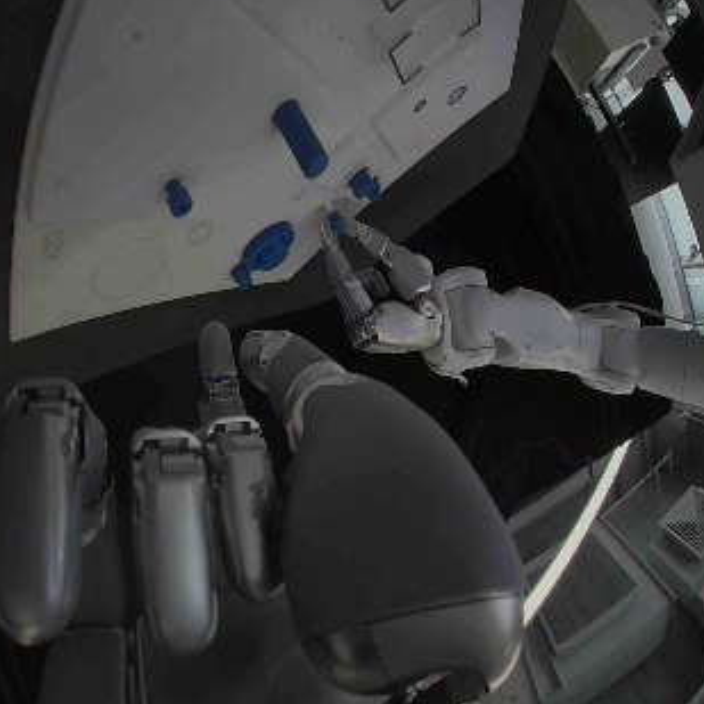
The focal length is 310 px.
[request] Tell me the distance from the viewpoint to the spot at pixel <541, 534>. Report lengths in centimetres.
[reply] Approximately 231.0 centimetres
[request] What's the spatial distance between the spot at pixel <541, 534> and the spot at pixel <96, 288> (centimetres)?
[reply] Approximately 315.2 centimetres
[request] Can you tell me which is farther away, the spot at pixel <96, 288> or the spot at pixel <85, 354>?
[reply] The spot at pixel <85, 354>
[request] How far are the spot at pixel <85, 354> and the spot at pixel <51, 324> from each other (centimetres)?
[reply] Approximately 8.6 centimetres
[request] What depth would a depth sensor at the camera report for the spot at pixel <51, 324> (centimetres)?
[reply] Approximately 15.6 centimetres
[request] camera to the spot at pixel <518, 160> distance pls
Report lengths in centimetres.
[reply] Approximately 120.2 centimetres
[request] Is the distance from the camera to the spot at pixel <281, 242> smaller than the distance from the camera to the spot at pixel <317, 133>? (Y/N)
[reply] N
